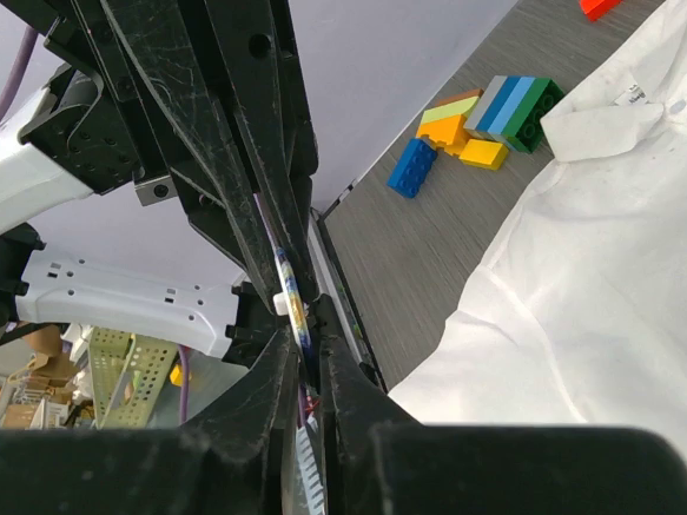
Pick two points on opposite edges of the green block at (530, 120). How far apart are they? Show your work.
Physical size ~ 7.0 cm
Endpoints: (515, 147), (553, 82)
Size in the image = sqrt((553 - 515)**2 + (147 - 82)**2) = 75 px
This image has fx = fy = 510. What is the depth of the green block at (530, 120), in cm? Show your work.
Depth = focal length * physical size / size in the image = 510 * 7.0 / 75 = 47.6 cm
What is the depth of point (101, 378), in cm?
102.2
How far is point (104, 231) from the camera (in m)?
0.773
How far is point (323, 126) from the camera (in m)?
0.744
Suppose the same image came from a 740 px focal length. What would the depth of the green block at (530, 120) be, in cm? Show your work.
Depth = focal length * physical size / size in the image = 740 * 7.0 / 75 = 69.1 cm
